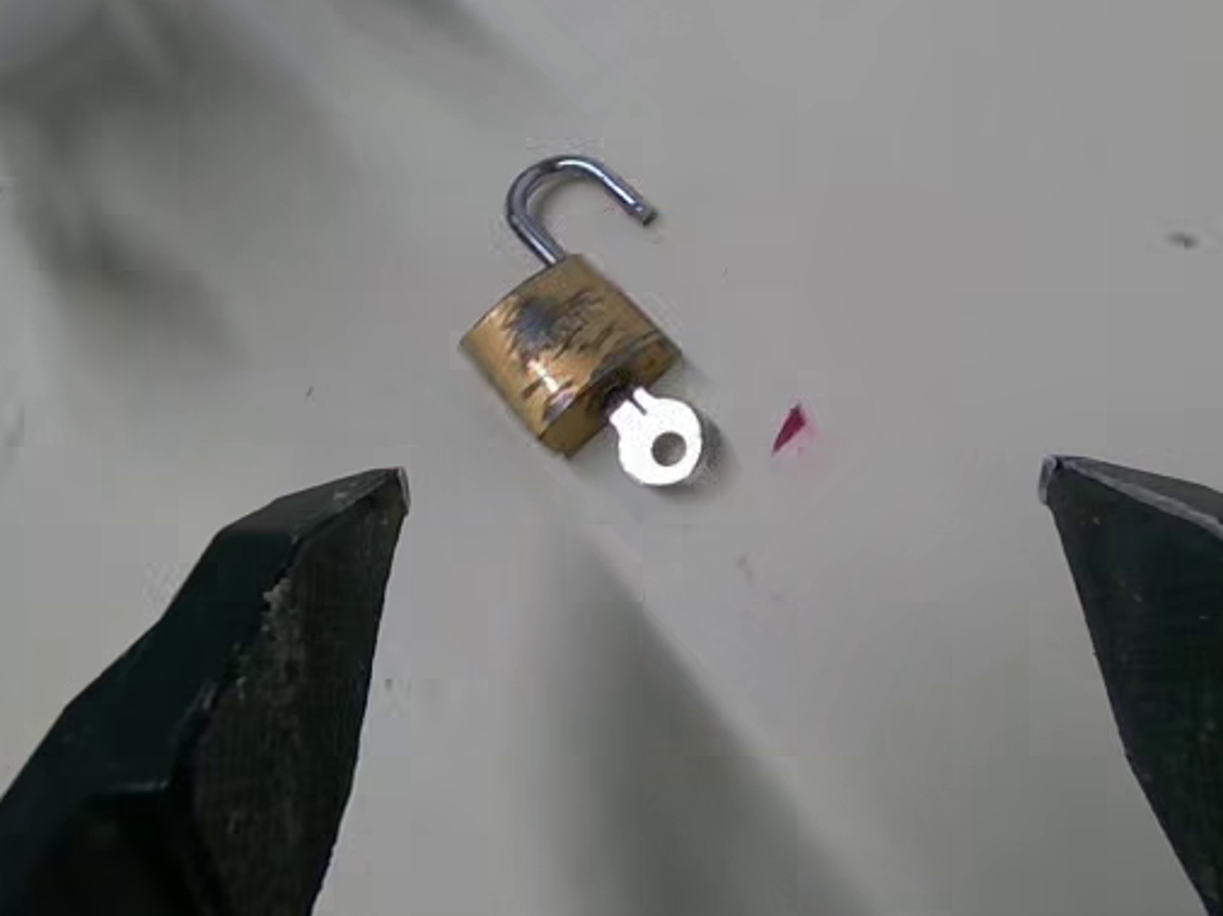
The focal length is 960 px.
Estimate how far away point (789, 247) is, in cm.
14.8
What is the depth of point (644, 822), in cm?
12.0
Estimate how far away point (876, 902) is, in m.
0.107
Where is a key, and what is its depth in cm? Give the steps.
Pixel: (658, 441)
Edges: (613, 426), (705, 457)
Apparent span = √((705 − 613)² + (457 − 426)²) = 97 px
Physical span ≈ 1.5 cm
Depth = focal length × physical span / apparent span = 960 × 1.5 / 97 = 14.8 cm
